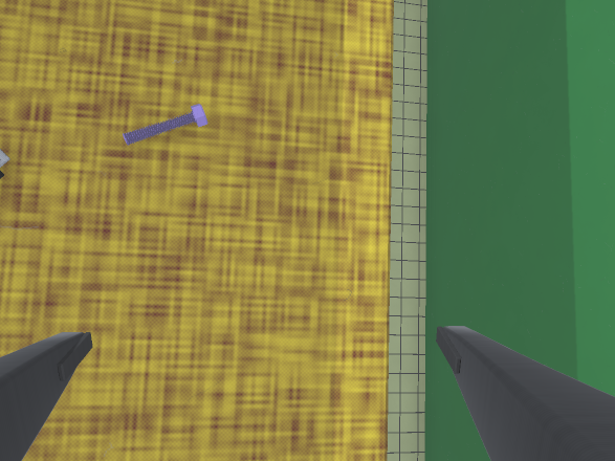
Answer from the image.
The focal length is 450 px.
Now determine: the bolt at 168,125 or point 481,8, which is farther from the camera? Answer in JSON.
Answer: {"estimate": "point 481,8"}
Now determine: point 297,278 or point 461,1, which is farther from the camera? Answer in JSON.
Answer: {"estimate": "point 461,1"}
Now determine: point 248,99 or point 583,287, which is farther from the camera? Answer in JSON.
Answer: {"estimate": "point 583,287"}
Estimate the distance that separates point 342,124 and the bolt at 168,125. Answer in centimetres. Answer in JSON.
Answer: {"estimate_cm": 8.5}
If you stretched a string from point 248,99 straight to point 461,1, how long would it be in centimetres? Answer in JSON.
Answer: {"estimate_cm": 79.9}
